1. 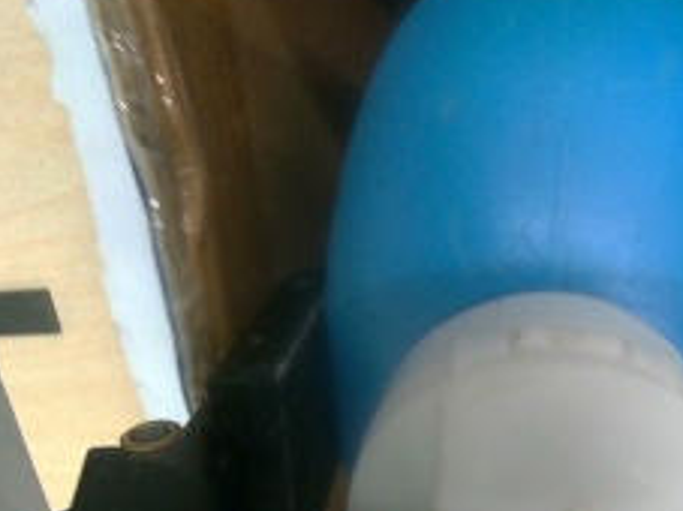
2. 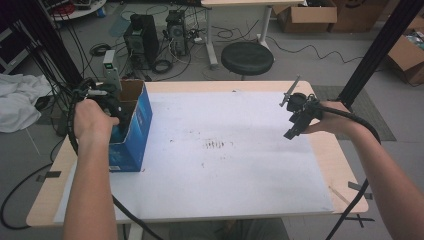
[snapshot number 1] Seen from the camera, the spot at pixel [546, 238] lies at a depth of 69 millimetres.
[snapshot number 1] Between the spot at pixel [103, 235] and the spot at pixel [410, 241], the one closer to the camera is the spot at pixel [410, 241].
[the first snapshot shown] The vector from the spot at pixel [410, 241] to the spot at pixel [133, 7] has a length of 38 millimetres.
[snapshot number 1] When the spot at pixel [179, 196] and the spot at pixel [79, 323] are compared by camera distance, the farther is the spot at pixel [79, 323].
